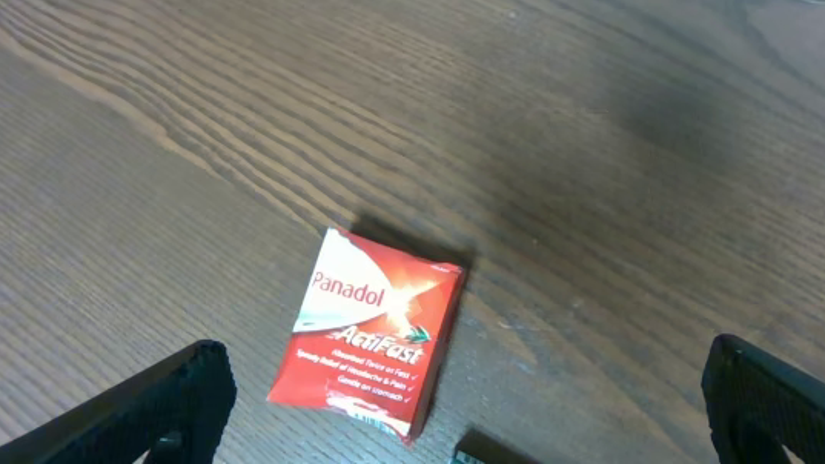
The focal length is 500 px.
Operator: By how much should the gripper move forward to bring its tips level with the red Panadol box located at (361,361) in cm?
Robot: 9.8
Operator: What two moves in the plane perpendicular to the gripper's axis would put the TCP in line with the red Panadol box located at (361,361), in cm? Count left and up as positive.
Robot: 4.2, -9.8
